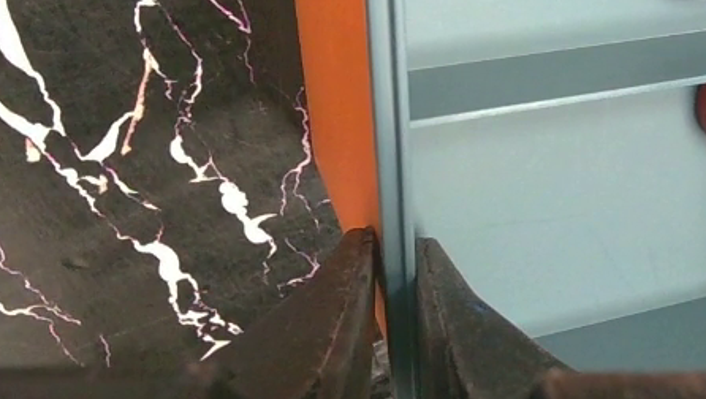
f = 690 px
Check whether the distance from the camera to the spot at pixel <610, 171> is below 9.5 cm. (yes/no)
No.
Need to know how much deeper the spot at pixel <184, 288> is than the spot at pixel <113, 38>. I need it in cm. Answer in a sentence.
Behind the spot at pixel <113, 38>, at a greater camera distance, sits the spot at pixel <184, 288>, by 5 cm.
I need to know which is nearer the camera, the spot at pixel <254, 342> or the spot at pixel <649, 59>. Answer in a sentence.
Checking the spot at pixel <254, 342> against the spot at pixel <649, 59>, the one with less depth is the spot at pixel <254, 342>.
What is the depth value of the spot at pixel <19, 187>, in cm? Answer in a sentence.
The spot at pixel <19, 187> has a depth from the camera of 23 cm.
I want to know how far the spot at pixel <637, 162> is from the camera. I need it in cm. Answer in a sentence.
As far as I can tell, the spot at pixel <637, 162> is 23 cm from the camera.
